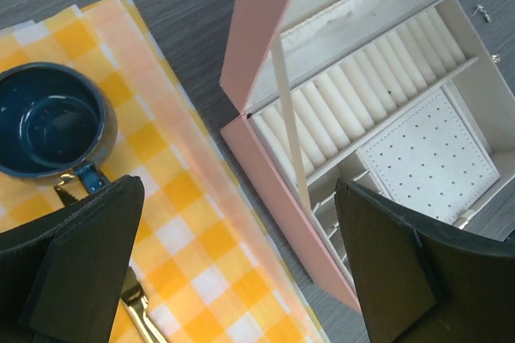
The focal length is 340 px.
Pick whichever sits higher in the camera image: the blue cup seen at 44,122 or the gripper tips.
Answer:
the blue cup seen at 44,122
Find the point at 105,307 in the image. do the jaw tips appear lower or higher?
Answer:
higher
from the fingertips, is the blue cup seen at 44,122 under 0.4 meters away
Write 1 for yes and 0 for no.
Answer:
1
